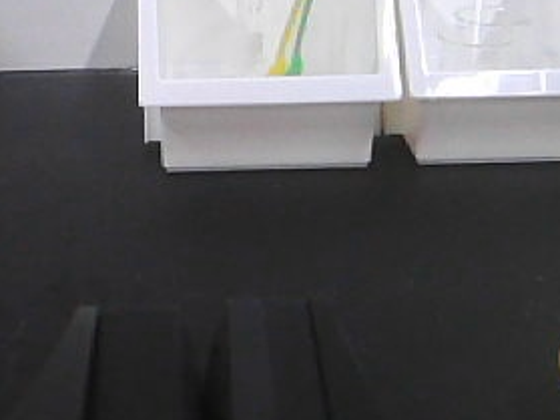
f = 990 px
Checking: how far is the yellow-green stick at [294, 21] from my camera right now in centimetres? Roughly 68.4 cm from the viewpoint.
How far does the camera sit from the surface at [434, 141] in centimetres? I'd estimate 62.1 cm.
The surface at [205, 374] or the surface at [336, 25]: which one is farther away from the camera? My answer is the surface at [336, 25].
Give me the direct distance from the surface at [434, 141] to the yellow-green stick at [294, 21]. Use centimetres. I'd say 13.8 cm.
How far off is the surface at [294, 290] from whoever took this picture in centimetres? 49.7 cm or so.
